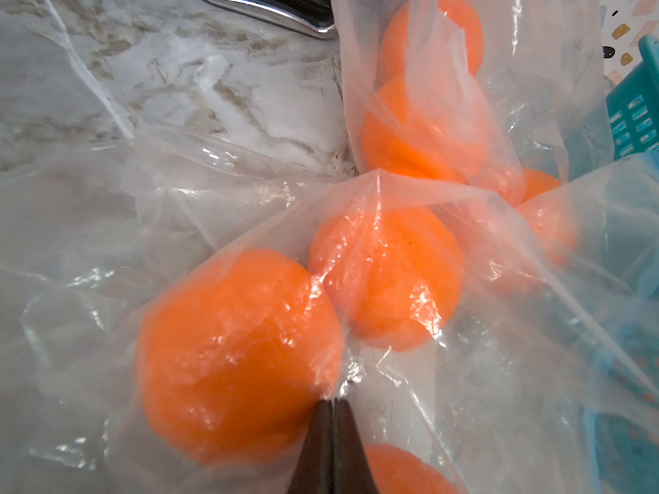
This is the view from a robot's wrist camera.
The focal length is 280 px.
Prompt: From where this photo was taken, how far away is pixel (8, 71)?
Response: Pixel (8, 71) sits about 13.0 cm away.

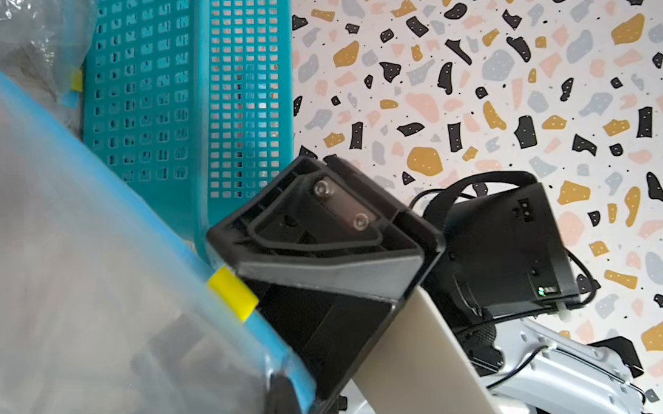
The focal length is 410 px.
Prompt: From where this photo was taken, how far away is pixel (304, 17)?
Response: Pixel (304, 17) sits about 81.8 cm away.

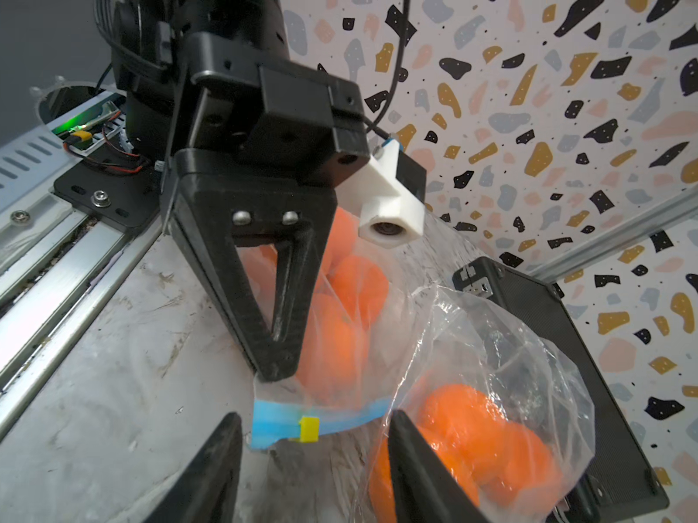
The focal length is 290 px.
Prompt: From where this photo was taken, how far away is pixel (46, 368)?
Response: Pixel (46, 368) sits about 16.4 cm away.

